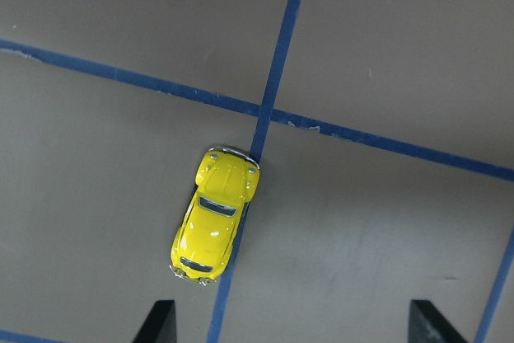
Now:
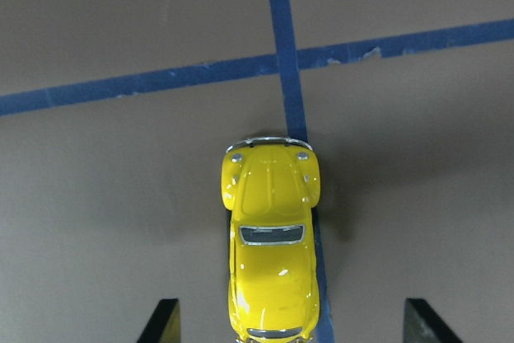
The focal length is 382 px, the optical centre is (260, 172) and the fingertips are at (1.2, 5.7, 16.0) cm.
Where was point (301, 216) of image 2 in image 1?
[237, 204]
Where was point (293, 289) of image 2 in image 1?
[217, 243]
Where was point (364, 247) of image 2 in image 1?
[267, 239]
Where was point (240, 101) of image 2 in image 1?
[229, 124]
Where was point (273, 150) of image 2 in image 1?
[236, 160]
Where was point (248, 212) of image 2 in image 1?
[208, 190]
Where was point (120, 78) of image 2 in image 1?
[164, 81]
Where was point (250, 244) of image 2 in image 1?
[202, 207]
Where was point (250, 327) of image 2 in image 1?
[183, 256]
